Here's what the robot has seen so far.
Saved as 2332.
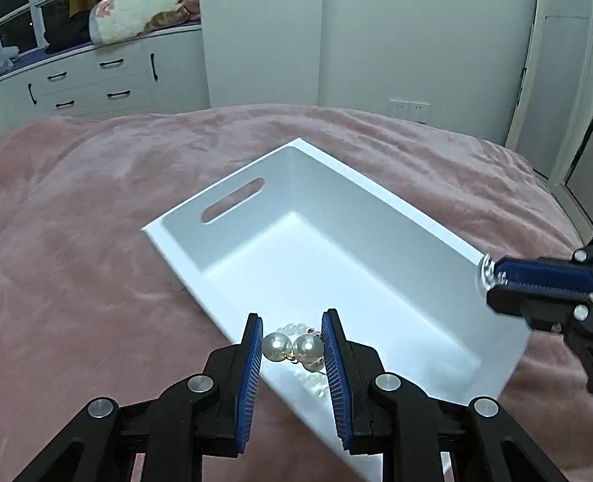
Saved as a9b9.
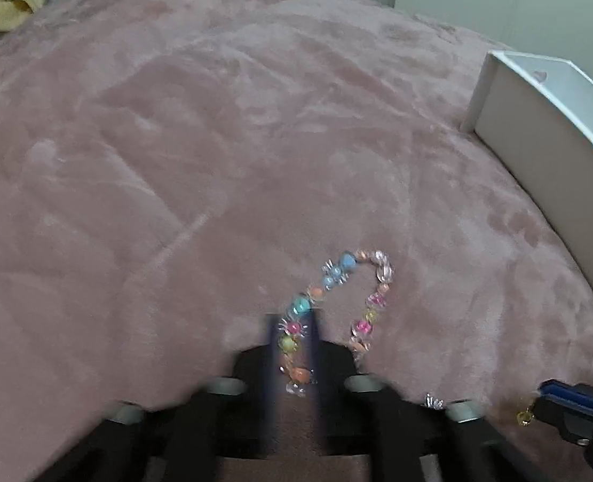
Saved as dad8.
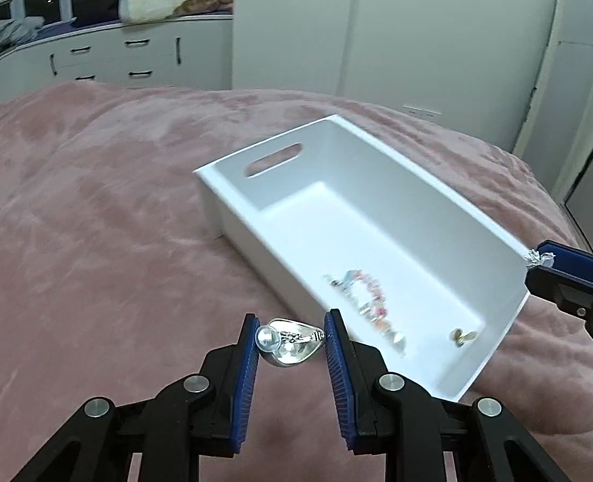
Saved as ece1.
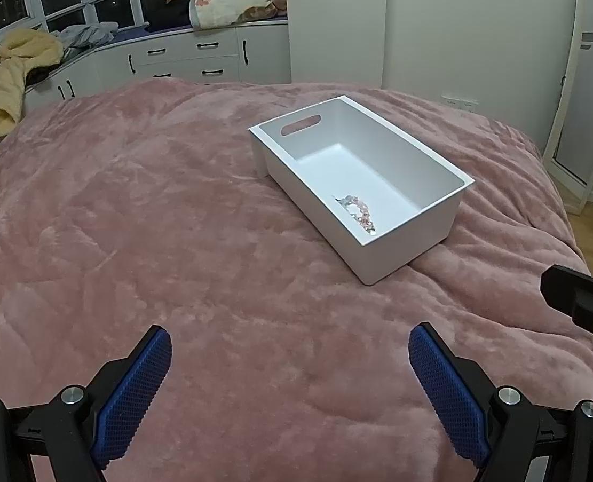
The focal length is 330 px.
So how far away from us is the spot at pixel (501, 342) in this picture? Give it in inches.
around 11.7in
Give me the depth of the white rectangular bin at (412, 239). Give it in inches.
around 14.6in
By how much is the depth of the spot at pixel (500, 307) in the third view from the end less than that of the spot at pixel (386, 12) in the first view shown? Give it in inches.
27.5in
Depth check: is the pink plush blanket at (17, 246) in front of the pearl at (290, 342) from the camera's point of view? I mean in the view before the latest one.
no
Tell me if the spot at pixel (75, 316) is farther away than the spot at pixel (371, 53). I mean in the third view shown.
no
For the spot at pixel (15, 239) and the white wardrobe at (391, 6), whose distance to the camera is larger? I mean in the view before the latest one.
the white wardrobe at (391, 6)
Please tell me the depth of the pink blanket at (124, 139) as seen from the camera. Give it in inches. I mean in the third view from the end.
around 8.3in
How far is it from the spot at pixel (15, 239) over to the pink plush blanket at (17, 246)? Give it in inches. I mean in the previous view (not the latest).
around 0.6in
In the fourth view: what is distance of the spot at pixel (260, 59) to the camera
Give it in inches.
around 59.6in
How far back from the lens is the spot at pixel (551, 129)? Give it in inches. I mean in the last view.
around 44.9in
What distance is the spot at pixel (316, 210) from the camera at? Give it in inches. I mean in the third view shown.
around 15.8in
